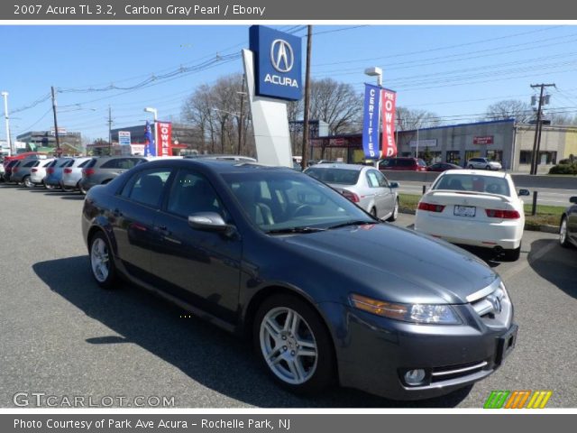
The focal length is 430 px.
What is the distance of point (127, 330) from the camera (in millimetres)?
3959

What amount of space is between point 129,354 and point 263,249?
1446 millimetres

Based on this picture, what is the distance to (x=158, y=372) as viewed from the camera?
10.6ft

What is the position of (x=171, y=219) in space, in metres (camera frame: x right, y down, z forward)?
(-1.07, 0.03, 3.97)

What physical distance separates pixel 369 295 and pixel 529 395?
4.98 ft

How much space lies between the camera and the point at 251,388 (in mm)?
3057

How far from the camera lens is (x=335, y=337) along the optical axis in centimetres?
267

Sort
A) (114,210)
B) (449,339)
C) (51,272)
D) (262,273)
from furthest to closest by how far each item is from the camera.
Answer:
(51,272) → (114,210) → (262,273) → (449,339)

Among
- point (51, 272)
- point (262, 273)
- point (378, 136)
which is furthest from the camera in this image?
point (378, 136)

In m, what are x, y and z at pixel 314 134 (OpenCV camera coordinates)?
(4.22, -13.40, 71.06)

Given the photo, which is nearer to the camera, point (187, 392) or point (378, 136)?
point (187, 392)

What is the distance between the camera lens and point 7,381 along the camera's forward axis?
10.1 feet

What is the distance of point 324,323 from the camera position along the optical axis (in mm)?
2754

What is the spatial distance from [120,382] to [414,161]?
3947 centimetres

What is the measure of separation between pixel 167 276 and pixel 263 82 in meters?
9.40

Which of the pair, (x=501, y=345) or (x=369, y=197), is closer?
(x=501, y=345)

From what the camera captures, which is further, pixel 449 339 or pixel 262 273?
pixel 262 273

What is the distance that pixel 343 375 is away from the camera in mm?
2691

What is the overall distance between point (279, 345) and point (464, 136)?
64537 mm

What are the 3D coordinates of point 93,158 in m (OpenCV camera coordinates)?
(-7.78, -2.32, 17.25)

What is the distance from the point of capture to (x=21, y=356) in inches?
136

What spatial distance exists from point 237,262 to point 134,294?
2.25 meters

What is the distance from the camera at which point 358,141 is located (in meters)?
63.1
